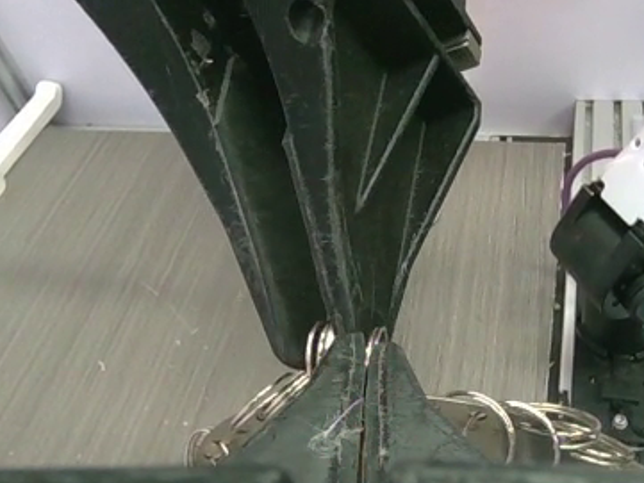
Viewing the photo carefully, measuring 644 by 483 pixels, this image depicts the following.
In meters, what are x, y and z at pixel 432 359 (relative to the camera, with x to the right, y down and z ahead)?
(0.093, 0.099, 0.578)

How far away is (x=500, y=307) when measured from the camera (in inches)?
23.59

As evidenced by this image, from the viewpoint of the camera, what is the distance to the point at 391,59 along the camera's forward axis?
7.06 inches

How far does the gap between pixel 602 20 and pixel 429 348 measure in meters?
0.380

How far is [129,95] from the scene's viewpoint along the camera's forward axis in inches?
36.90

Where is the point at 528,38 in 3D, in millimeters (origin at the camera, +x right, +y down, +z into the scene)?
(217, -212, 726)

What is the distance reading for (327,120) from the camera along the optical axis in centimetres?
15.3

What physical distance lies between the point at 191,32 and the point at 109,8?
0.019m

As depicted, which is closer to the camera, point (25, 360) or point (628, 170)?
point (628, 170)

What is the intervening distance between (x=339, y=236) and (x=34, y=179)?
78.6cm

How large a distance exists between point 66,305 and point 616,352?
1.684 feet

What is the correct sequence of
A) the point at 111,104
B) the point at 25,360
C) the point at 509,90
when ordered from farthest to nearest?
the point at 111,104 → the point at 509,90 → the point at 25,360

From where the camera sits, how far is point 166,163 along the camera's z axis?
2.724 feet

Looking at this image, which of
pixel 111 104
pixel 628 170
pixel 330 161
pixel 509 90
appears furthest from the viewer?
pixel 111 104

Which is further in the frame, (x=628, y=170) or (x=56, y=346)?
(x=56, y=346)

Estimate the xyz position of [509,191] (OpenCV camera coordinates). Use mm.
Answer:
(188, -50, 692)

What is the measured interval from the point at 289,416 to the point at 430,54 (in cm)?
11.1

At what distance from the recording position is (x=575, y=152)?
0.710m

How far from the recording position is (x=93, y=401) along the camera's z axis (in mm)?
619

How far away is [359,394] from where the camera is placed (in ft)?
0.353

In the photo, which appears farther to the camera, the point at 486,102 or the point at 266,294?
the point at 486,102

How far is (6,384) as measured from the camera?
653mm

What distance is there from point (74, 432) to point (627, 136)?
0.603 meters
